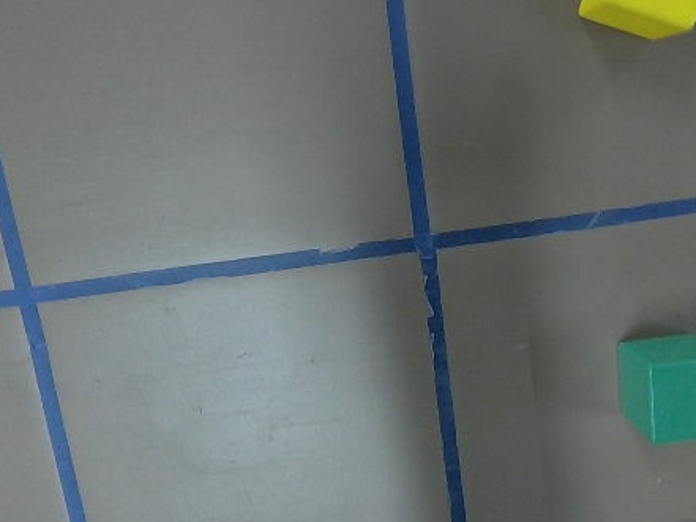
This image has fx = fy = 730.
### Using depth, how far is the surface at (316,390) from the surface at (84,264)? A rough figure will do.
About 16 cm.

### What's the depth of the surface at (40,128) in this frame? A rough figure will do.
About 43 cm.

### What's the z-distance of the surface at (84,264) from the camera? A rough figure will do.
About 44 cm.

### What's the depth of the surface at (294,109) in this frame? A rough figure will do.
About 42 cm.

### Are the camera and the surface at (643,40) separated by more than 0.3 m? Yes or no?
Yes.

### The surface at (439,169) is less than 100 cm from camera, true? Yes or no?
Yes.

